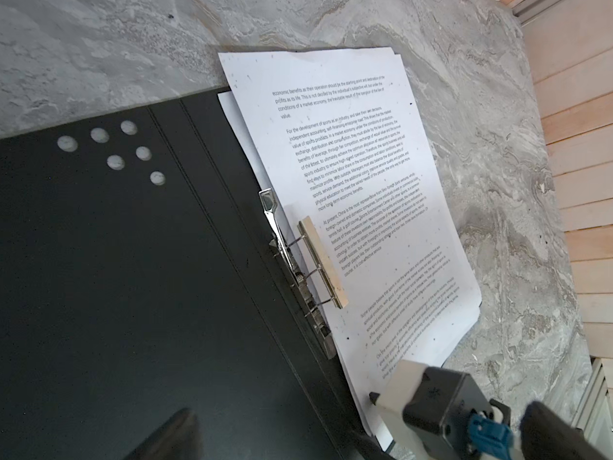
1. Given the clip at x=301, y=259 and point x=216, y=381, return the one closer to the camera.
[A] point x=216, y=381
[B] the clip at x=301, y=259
A
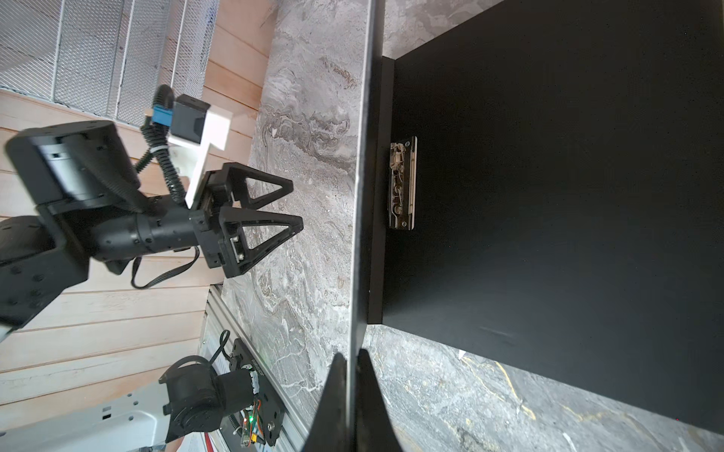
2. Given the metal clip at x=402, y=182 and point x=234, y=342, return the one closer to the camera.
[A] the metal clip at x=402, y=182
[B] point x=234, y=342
A
